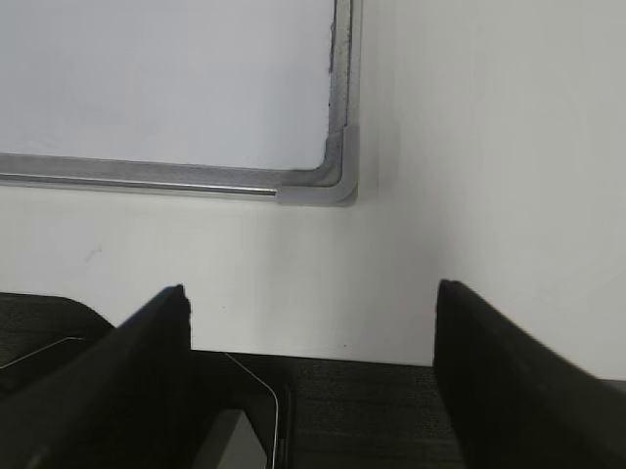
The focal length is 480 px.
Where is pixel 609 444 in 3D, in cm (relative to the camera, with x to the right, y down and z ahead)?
(3.7, 2.8, 6.0)

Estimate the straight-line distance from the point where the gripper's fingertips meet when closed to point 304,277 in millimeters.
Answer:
162

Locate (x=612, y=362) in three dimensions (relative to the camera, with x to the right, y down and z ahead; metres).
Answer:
(0.169, 0.083, 0.275)

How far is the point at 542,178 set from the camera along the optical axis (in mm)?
291

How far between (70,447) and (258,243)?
22.4 cm

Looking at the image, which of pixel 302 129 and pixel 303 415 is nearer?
pixel 302 129

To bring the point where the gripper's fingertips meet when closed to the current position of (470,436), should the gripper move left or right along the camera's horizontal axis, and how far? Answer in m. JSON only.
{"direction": "right", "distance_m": 0.034}

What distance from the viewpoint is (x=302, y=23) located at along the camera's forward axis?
0.984ft

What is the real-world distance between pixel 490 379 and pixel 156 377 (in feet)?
0.213

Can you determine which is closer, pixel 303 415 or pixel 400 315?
pixel 400 315

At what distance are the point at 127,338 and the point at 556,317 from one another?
0.259 metres

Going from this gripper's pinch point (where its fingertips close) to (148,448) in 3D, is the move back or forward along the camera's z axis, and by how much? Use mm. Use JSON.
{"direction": "back", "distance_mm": 27}

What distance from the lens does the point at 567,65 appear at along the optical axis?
0.302 metres

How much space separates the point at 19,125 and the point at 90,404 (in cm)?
27.7

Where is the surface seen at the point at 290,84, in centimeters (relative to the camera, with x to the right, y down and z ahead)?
(-1.5, -8.1, 29.4)

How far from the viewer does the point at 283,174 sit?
0.282m

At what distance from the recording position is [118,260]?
0.938 ft

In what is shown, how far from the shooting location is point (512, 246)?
0.285m

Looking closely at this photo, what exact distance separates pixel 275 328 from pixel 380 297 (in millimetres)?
64

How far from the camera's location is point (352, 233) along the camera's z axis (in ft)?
0.941

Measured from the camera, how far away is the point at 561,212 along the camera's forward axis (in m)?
0.288

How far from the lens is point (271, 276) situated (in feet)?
0.930

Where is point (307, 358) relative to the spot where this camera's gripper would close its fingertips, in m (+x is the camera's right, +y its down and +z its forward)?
(-0.003, 0.057, 0.157)

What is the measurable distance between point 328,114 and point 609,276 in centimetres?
19.0

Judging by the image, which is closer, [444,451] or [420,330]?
[420,330]
